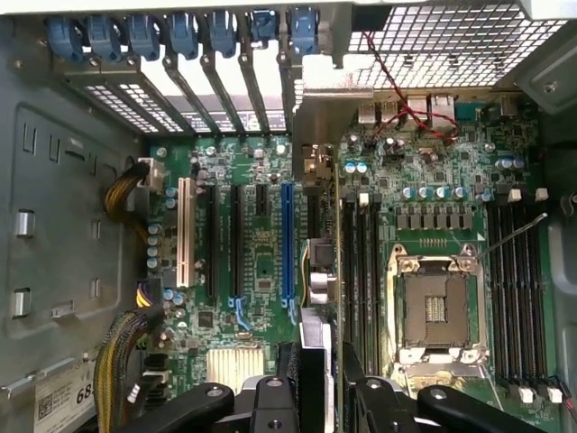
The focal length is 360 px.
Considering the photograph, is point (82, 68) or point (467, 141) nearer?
point (82, 68)

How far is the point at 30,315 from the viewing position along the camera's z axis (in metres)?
0.175

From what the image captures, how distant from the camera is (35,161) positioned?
0.589ft

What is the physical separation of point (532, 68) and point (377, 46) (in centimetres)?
10.7

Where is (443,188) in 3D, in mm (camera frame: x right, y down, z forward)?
(122, -25, 278)

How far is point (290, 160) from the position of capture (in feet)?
0.962

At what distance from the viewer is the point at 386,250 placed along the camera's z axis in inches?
11.19

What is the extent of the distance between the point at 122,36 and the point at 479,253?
0.285 m

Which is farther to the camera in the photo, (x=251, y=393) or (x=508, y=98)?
(x=508, y=98)

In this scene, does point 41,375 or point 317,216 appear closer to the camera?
point 41,375

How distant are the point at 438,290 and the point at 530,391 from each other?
0.092 metres

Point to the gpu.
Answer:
[322, 270]

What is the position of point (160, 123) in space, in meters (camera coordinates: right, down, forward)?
(-0.097, -0.074, 0.267)

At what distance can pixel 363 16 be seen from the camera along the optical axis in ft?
0.515

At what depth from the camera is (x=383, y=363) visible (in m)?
0.274

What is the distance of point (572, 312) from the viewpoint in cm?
25.9

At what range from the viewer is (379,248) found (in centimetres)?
27.8

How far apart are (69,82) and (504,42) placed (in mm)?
246
